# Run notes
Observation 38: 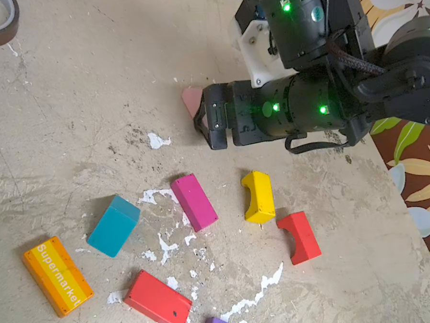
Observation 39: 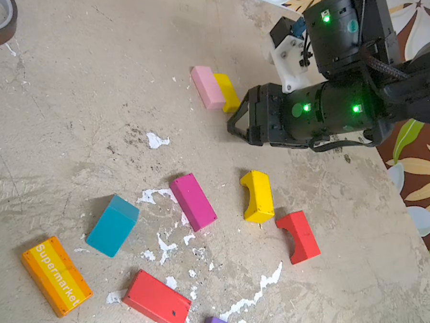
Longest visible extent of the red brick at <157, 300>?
0.060 metres
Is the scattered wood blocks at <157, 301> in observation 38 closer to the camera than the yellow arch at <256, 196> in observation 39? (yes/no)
yes
